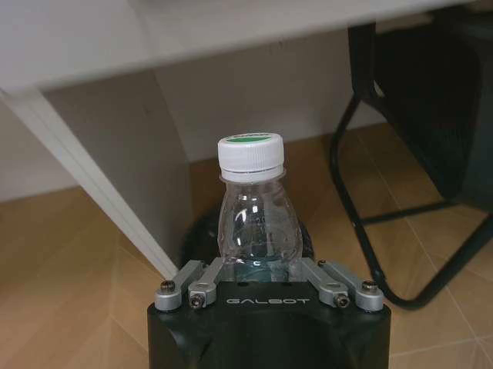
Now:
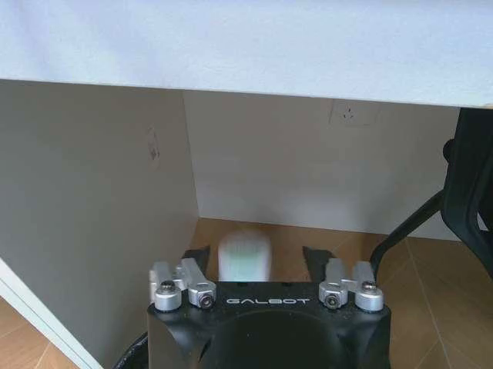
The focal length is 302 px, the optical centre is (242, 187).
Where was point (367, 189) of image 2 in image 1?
[313, 98]
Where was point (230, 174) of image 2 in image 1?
[202, 117]
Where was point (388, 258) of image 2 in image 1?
[344, 148]
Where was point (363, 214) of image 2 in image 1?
[316, 120]
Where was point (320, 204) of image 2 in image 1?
[281, 121]
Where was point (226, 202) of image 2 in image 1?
[205, 143]
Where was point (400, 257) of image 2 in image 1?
[352, 144]
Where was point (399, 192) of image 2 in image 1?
[339, 93]
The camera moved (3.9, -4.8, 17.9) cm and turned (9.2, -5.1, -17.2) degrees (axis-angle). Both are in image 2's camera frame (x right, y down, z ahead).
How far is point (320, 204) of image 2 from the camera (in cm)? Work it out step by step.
In image 1: (281, 121)
Lens distortion: small
Corrected for the turn = (281, 121) rotated by (-9.2, 5.1, 17.2) degrees = (318, 187)
Parallax in y = 187 - 204 = -17 px
Pixels from centre = 187 - 187 = 0 px
Depth = (focal length * move down - pixels from centre * move ahead) / parallax = (302 * (-4.8) - 0 * 17.9) / (-17) = (-1449.6 - 0) / (-17) = -1449.6 / (-17) = 85.3 cm
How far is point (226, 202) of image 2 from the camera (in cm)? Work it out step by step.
In image 1: (205, 143)
Lens distortion: small
Corrected for the turn = (205, 143) rotated by (-9.2, 5.1, 17.2) degrees = (239, 186)
Parallax in y = 186 - 202 = -16 px
Pixels from centre = 186 - 187 = -1 px
Depth = (focal length * move down - pixels from centre * move ahead) / parallax = (302 * (-4.8) - (-1) * 17.9) / (-16) = (-1449.6 - (-17.9)) / (-16) = -1431.7 / (-16) = 89.5 cm
